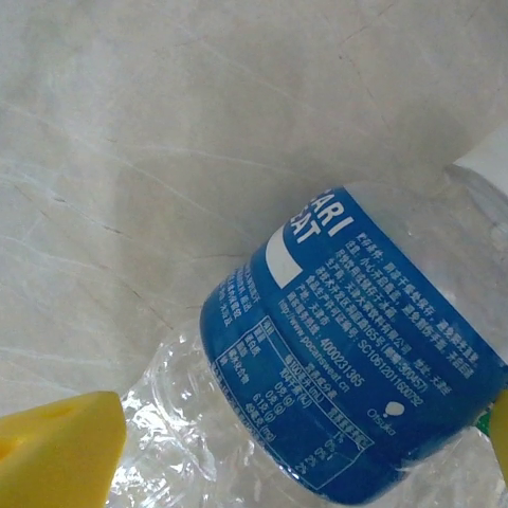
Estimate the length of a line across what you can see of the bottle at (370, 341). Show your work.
True size ~ 5.5 cm
Edge pixels: (272, 236), (456, 433)
Apparent size = sqrt((456 - 272)**2 + (433 - 236)**2) = 270 px
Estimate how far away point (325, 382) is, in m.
0.075
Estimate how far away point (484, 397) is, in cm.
7.7
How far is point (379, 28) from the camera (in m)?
0.108
